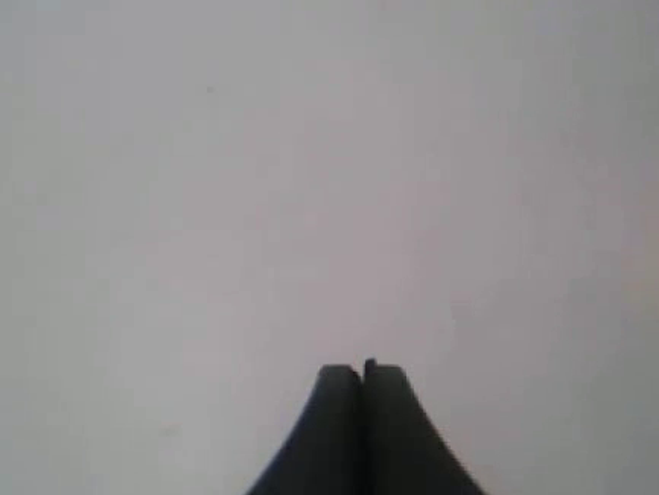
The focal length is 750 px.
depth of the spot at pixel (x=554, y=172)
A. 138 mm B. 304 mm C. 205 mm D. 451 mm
B
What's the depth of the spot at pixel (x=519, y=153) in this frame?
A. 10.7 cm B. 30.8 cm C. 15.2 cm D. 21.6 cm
B
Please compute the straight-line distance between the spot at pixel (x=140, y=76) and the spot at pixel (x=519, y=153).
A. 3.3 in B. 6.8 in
B
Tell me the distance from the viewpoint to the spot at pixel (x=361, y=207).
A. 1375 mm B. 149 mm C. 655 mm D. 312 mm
D
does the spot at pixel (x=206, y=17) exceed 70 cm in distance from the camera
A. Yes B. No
B
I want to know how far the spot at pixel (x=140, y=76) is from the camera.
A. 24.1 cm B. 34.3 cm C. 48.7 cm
B
